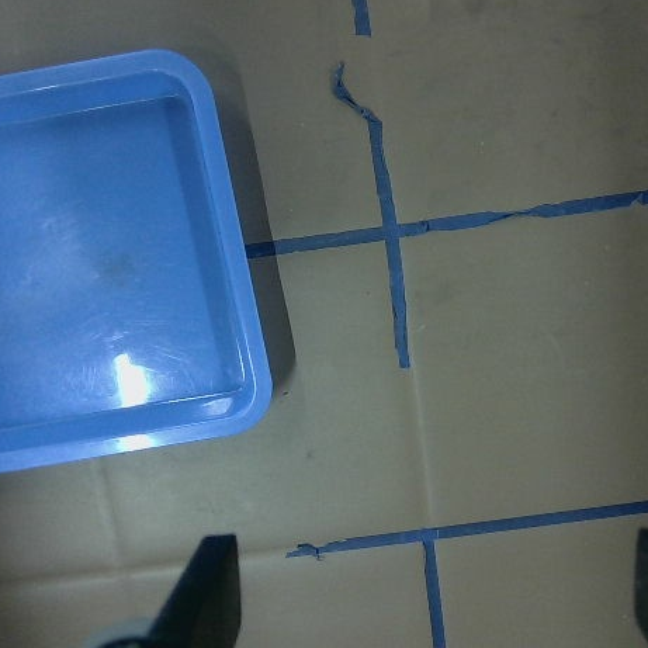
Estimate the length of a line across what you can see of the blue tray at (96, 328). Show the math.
Real size ≈ 26.2 cm
Edge pixels: (43, 69), (105, 453)
Size in the image = sqrt((105 - 43)^2 + (453 - 69)^2) = 389 px
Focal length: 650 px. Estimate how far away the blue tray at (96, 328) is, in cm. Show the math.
Depth = focal length * real size / size in the image = 650 * 26.2 / 389 = 43.8 cm
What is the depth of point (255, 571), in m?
0.521
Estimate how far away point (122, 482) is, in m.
0.506
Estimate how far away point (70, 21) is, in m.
0.440
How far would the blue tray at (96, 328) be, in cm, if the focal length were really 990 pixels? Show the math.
Depth = focal length * real size / size in the image = 990 * 26.2 / 389 = 66.7 cm
